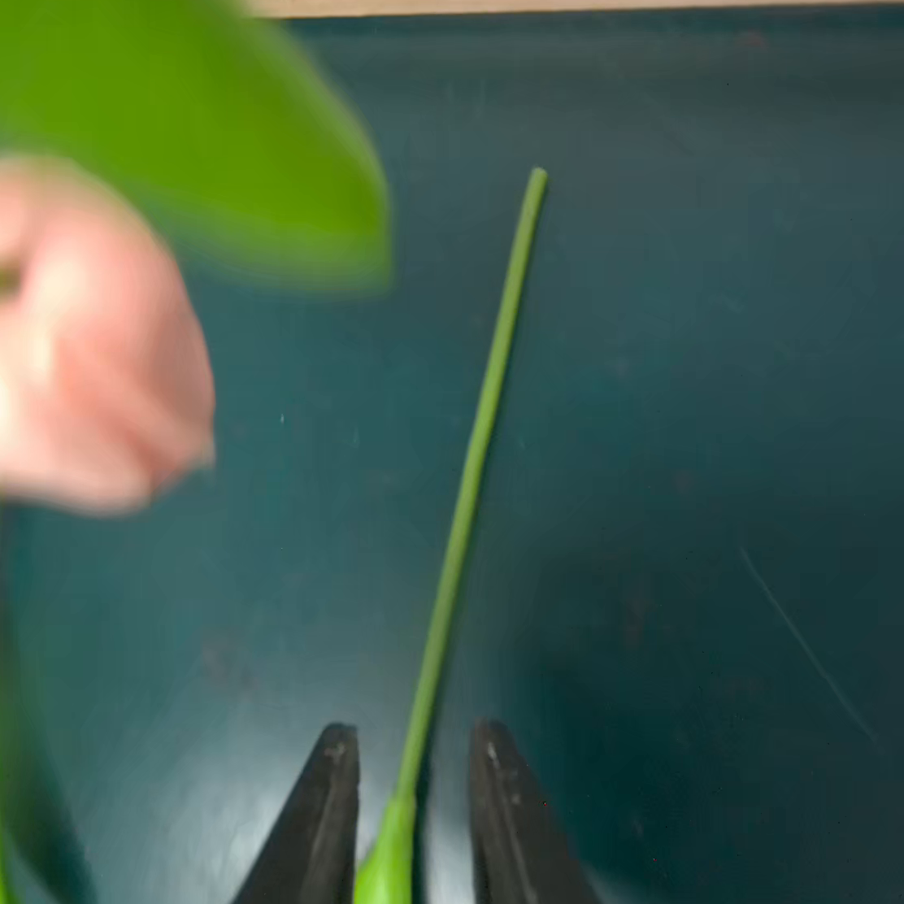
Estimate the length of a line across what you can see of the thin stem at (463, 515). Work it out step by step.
Physical span: about 17.0 cm
Edges: (403, 799), (538, 168)
Span in the image = sqrt((538 - 403)^2 + (799 - 168)^2) = 645 px
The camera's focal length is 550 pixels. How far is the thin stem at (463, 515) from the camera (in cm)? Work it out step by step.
Depth = focal length * physical span / span in the image = 550 * 17.0 / 645 = 14.5 cm
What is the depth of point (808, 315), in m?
0.140
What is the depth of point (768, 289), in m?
0.144
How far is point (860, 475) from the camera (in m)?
0.128
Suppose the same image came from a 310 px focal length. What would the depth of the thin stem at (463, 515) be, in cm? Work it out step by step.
Depth = focal length * physical span / span in the image = 310 * 17.0 / 645 = 8.2 cm
